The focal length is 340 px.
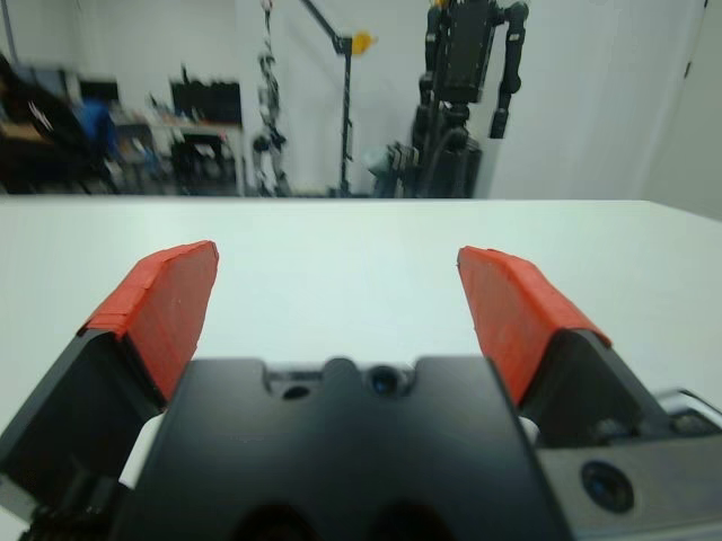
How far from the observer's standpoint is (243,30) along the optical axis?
2.290 meters

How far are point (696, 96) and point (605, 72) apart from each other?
54.5 centimetres

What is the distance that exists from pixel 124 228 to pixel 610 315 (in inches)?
21.37

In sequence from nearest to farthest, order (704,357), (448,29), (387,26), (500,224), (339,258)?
(704,357) → (339,258) → (500,224) → (448,29) → (387,26)

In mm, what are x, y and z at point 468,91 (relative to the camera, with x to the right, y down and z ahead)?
(557, -841, 1476)

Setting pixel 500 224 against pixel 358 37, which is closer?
pixel 500 224

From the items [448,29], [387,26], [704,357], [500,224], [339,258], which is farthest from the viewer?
[387,26]

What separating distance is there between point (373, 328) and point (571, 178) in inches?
106.58

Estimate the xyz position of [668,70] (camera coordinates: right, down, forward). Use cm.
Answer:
(203.5, -133.3, 201.0)

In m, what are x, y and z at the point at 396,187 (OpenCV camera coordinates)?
(0.394, -0.689, 2.406)

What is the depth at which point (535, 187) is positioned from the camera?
2.371 meters

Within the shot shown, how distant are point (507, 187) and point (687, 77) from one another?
3.976 ft

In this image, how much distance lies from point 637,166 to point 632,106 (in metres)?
0.398

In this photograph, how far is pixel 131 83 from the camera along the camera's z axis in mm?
2837

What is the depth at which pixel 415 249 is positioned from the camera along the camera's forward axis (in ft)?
1.299

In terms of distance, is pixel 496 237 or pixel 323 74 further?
pixel 323 74

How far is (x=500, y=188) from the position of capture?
7.831ft

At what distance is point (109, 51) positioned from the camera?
9.077 feet

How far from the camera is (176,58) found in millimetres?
2772

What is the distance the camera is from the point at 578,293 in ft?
1.030

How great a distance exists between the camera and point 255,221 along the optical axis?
0.474 m

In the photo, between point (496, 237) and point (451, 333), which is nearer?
point (451, 333)

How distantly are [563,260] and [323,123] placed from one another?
2.529m
